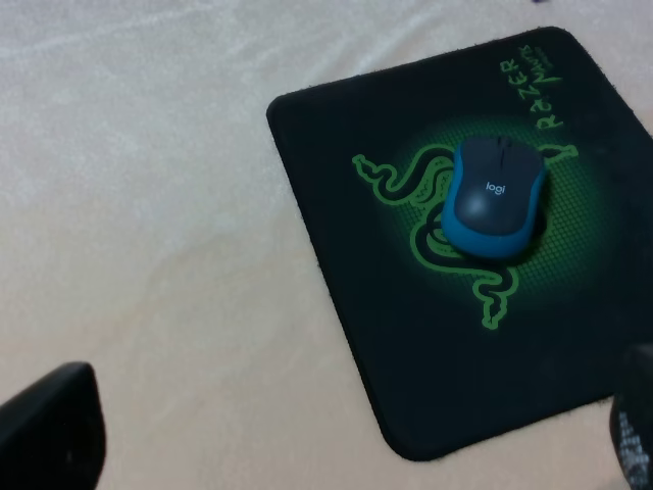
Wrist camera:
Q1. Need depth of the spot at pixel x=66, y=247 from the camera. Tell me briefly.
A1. Estimated at 402 millimetres.

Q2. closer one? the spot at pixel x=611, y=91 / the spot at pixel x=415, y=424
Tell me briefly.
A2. Closer: the spot at pixel x=415, y=424

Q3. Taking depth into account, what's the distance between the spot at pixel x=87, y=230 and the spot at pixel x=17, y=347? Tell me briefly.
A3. Close to 85 millimetres.

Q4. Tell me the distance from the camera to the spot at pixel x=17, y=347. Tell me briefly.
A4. Depth: 368 millimetres.

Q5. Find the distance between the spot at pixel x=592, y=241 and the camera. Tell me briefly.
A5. 392 millimetres from the camera.

